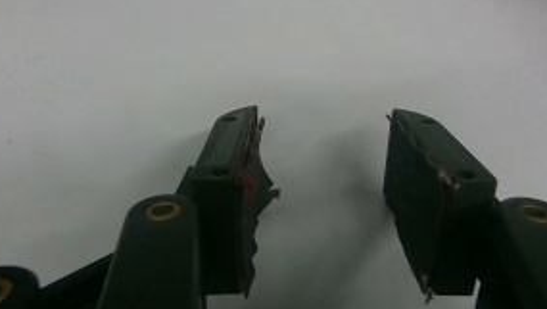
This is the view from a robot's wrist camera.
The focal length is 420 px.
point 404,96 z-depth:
12.7 centimetres
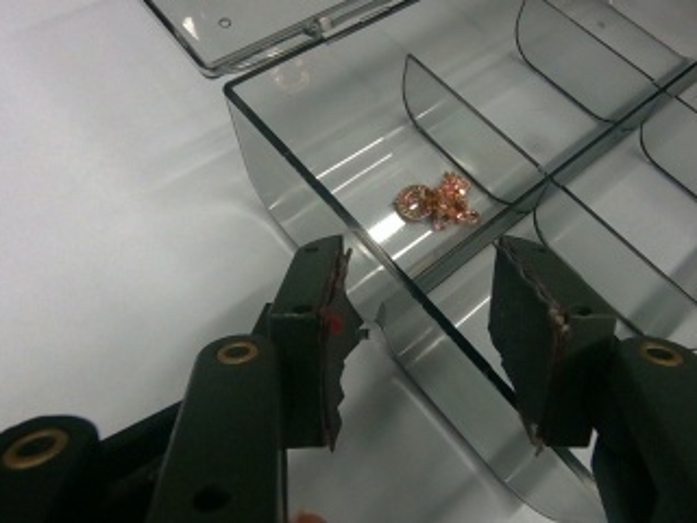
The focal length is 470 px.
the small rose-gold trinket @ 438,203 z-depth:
14.9 centimetres
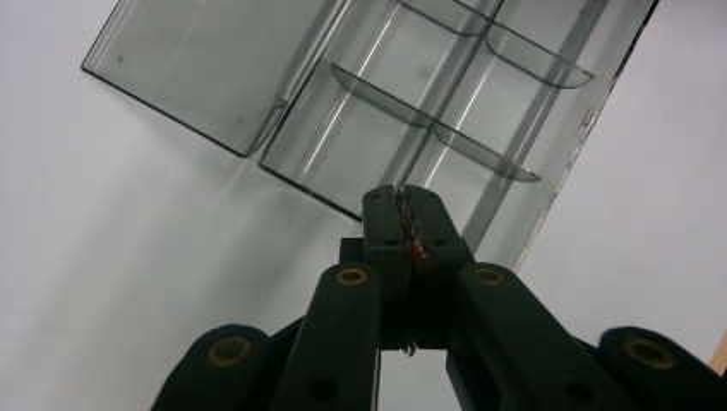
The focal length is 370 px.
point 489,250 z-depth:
20.8 centimetres
